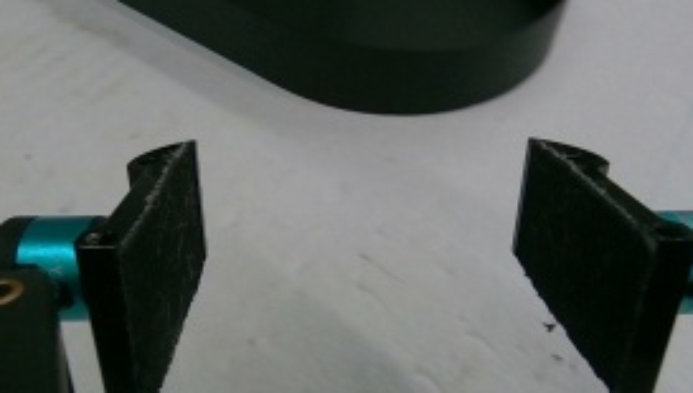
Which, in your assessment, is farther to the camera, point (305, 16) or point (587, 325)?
point (305, 16)

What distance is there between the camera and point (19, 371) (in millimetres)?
54

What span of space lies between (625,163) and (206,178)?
14.7cm

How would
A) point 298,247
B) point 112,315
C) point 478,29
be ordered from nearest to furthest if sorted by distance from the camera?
point 112,315
point 298,247
point 478,29

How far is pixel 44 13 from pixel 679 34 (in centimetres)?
28.9

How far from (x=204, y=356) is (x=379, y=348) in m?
0.047

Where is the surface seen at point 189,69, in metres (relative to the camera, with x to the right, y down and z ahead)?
(-0.065, -0.052, 0.226)

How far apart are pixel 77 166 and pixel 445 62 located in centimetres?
13.4

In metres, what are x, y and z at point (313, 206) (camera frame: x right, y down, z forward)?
(-0.011, 0.003, 0.181)

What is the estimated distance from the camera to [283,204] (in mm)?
181

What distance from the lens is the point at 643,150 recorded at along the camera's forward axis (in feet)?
0.672

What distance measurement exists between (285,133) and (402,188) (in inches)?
1.92

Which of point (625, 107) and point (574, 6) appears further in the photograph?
point (574, 6)

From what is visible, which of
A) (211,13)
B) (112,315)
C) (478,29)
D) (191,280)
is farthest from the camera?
(478,29)

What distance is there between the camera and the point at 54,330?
0.060 m

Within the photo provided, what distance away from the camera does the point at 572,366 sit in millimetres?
149

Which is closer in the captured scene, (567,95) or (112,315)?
(112,315)

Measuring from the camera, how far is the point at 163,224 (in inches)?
3.33

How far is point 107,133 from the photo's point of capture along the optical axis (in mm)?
200

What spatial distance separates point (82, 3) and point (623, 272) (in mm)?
262

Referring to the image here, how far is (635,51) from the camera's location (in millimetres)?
245

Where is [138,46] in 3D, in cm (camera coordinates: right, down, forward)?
(-9.0, -6.5, 23.5)

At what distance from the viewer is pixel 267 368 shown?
14.5 cm
